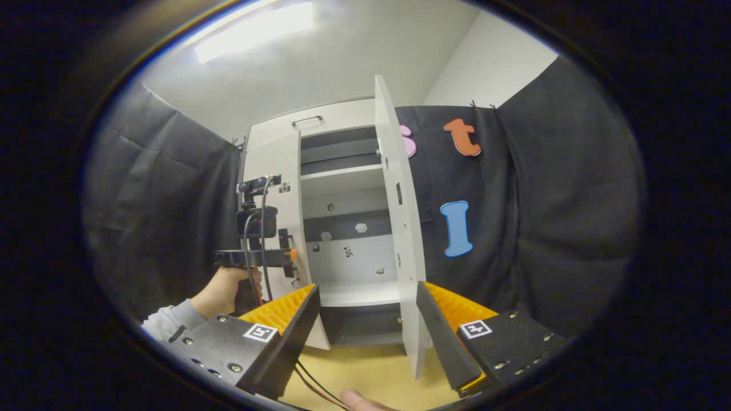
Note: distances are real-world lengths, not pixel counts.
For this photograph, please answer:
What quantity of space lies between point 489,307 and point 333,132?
1.300m

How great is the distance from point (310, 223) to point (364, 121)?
0.564 meters

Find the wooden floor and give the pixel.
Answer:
(370,371)

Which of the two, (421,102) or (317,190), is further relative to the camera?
(421,102)

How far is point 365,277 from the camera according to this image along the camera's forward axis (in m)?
0.815

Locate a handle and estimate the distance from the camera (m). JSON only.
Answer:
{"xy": [306, 120], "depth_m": 0.555}

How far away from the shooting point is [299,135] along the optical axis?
0.537 meters

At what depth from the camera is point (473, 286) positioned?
31.14 inches

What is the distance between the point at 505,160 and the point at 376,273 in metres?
0.989

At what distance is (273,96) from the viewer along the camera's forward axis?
1.634 meters

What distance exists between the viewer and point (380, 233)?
2.710 ft

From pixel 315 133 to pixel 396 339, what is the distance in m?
0.848

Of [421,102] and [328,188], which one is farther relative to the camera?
[421,102]

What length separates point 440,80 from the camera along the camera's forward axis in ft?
5.298

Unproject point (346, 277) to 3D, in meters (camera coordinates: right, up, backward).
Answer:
(-0.096, -0.369, -0.816)

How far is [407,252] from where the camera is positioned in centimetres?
28.0

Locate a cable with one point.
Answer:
(310, 387)

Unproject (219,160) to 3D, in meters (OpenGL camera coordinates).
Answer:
(-1.020, 0.384, -0.909)

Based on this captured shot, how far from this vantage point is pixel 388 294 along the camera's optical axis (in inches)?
19.99

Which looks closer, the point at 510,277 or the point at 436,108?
the point at 510,277
